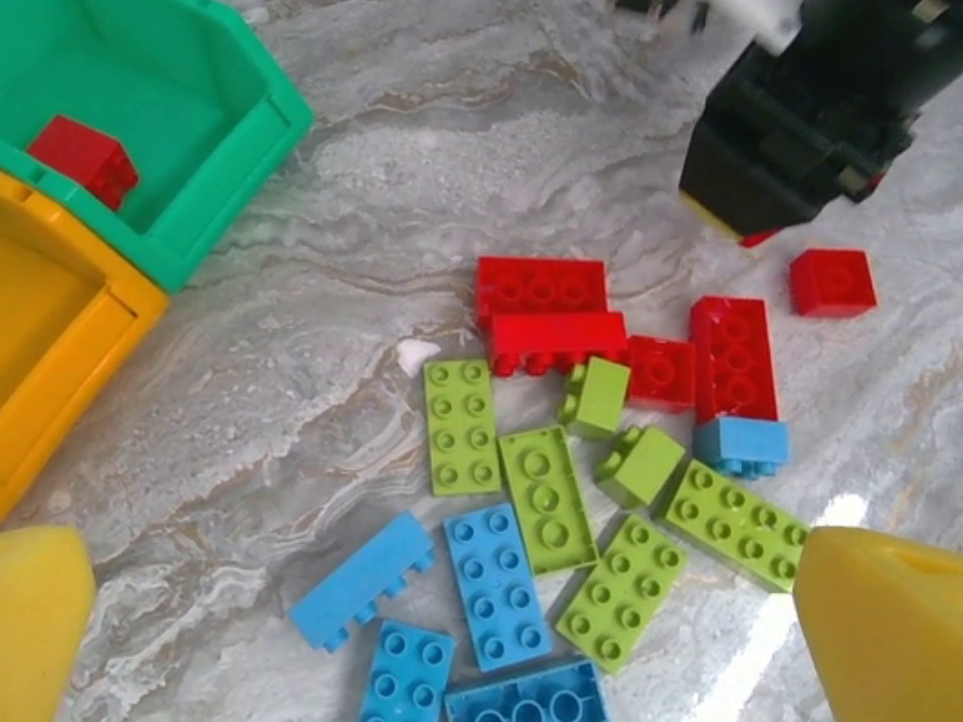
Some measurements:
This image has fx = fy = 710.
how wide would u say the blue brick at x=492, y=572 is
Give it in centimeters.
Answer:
Around 3.2 centimeters across.
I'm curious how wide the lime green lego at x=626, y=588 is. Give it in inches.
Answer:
Close to 1.2 inches.
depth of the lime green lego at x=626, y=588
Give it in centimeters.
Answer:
Looks like 31.6 centimeters.
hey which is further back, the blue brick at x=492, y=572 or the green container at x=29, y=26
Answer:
The green container is deeper.
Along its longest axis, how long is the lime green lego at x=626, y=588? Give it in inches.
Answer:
It comes to about 2.5 inches.
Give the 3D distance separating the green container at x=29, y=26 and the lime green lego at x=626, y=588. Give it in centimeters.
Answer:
Close to 42.1 centimeters.
